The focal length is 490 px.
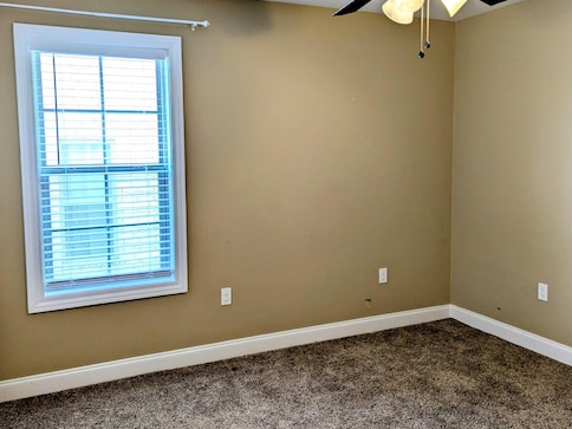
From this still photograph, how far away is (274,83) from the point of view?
3374mm

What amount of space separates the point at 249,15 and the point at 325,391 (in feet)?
8.00

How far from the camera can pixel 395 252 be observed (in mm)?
3969

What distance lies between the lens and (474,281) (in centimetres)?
402

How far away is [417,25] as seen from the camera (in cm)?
381

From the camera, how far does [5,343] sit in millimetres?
2837

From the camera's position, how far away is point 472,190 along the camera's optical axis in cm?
396

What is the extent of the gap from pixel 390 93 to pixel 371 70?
243 millimetres

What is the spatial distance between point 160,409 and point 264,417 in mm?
586

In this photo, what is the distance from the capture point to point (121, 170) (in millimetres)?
3017

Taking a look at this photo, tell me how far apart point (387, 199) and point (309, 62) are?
1.22m

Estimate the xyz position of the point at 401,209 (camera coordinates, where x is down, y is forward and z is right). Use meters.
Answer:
(-0.04, 3.95, 0.91)

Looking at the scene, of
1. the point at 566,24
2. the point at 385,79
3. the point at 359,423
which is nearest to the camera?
the point at 359,423

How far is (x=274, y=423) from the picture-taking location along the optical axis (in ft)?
8.64

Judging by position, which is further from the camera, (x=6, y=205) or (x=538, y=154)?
(x=538, y=154)

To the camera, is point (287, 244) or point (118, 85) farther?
point (287, 244)

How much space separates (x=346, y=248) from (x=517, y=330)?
1357 mm

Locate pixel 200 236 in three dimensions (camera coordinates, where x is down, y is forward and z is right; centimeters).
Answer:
(15, 327, -57)

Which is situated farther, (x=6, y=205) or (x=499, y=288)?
(x=499, y=288)

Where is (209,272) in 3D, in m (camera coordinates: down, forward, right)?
(0.39, 3.33, -0.51)

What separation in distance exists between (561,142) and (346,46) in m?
1.59

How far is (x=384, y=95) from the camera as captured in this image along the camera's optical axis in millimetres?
3759

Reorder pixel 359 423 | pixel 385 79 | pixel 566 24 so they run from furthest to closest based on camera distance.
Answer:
pixel 385 79 → pixel 566 24 → pixel 359 423
